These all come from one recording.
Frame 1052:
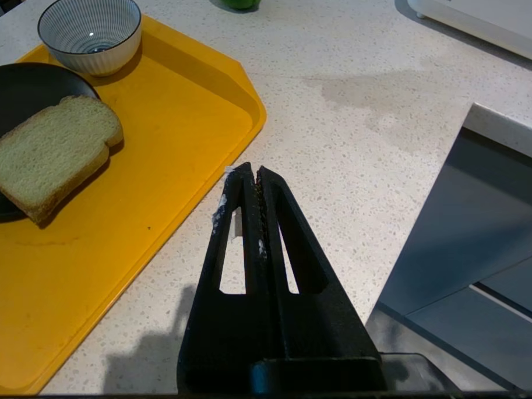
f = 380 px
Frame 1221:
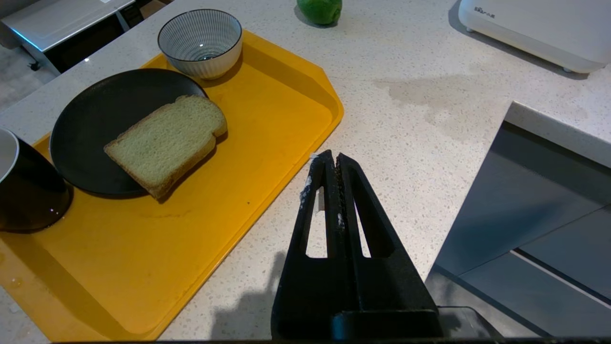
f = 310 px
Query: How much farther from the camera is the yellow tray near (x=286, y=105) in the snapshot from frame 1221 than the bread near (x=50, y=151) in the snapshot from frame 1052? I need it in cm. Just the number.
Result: 8.1
